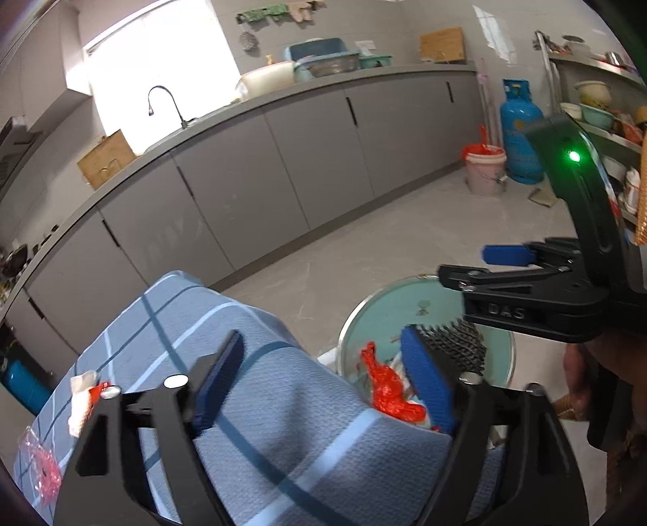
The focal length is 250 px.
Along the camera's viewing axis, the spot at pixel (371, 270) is 39.6 in out.
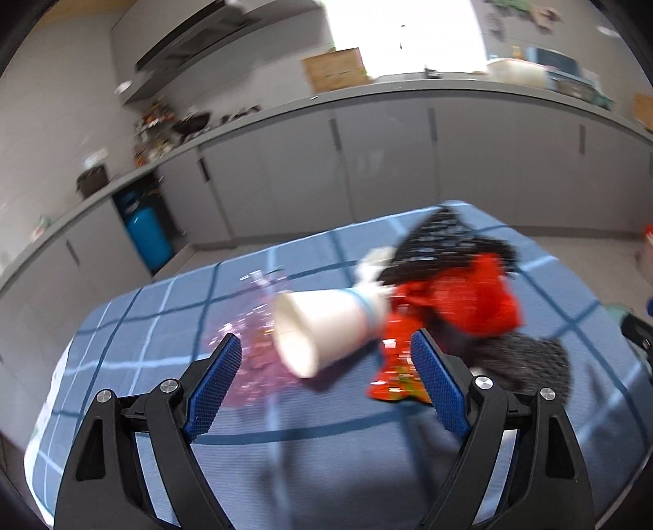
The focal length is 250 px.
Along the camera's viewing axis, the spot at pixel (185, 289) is 15.6 in out.
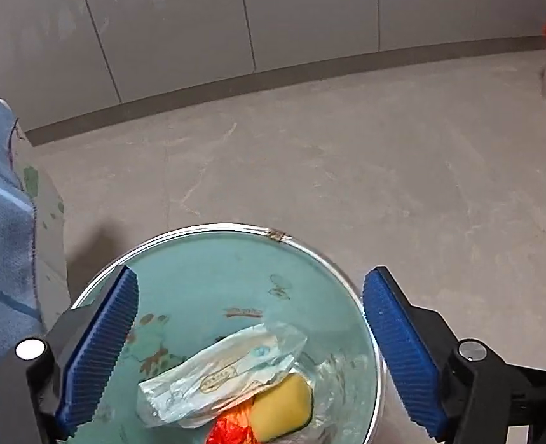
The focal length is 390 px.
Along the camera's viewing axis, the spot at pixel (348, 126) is 40.5 in out.
